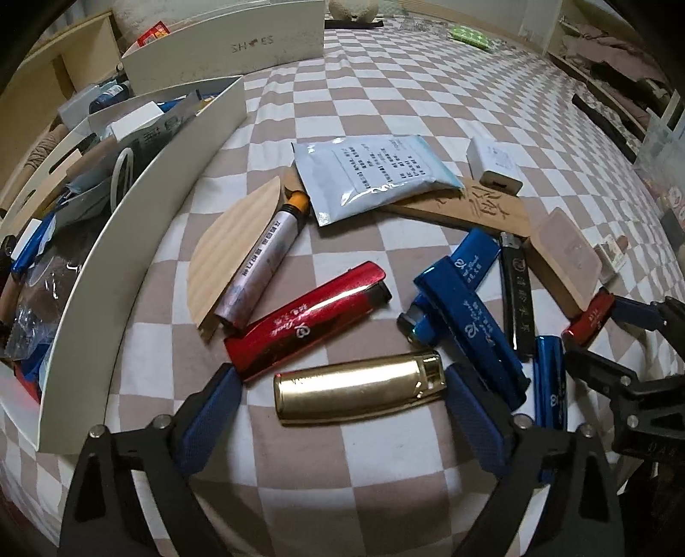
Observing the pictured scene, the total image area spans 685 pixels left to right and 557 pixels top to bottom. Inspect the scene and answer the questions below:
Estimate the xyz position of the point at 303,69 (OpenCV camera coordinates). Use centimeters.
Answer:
(-4.9, -30.5, 25.6)

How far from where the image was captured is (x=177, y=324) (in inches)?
4.39

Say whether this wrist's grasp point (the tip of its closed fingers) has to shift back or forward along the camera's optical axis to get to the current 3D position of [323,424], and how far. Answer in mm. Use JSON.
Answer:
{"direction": "back", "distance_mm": 33}

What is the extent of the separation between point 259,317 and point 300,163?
0.09 m

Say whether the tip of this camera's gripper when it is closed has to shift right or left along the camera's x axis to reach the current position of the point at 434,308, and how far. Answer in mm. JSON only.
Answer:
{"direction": "right", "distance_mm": 42}

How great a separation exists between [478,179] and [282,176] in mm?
134

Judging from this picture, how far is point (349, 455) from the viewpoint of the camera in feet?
0.30

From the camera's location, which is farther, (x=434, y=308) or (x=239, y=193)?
(x=239, y=193)

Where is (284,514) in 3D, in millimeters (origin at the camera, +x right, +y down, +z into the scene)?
(-23, 89, 79)

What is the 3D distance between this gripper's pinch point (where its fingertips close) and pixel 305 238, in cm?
6.7

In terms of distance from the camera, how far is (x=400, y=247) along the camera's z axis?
13.9cm

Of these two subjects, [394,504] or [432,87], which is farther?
[432,87]

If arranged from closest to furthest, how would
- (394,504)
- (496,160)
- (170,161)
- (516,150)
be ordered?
(394,504) → (170,161) → (496,160) → (516,150)

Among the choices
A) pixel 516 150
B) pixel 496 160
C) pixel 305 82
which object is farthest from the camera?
pixel 305 82

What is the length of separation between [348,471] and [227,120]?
246 millimetres

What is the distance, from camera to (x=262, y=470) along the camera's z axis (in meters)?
0.09

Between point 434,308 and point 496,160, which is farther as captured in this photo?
point 496,160

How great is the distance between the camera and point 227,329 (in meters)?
0.11

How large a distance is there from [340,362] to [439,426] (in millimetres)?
51

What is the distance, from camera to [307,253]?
13.3 cm

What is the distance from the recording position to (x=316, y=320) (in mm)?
108

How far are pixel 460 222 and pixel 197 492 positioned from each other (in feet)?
0.64

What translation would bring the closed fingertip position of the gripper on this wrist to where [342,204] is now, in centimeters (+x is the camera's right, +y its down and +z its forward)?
(0.1, -8.2, 0.1)

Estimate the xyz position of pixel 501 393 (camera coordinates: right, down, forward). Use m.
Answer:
(0.072, 0.044, 0.097)

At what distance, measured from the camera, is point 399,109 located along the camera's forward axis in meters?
0.20

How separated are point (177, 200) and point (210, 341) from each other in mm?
99

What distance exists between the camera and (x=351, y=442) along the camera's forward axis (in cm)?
9.4
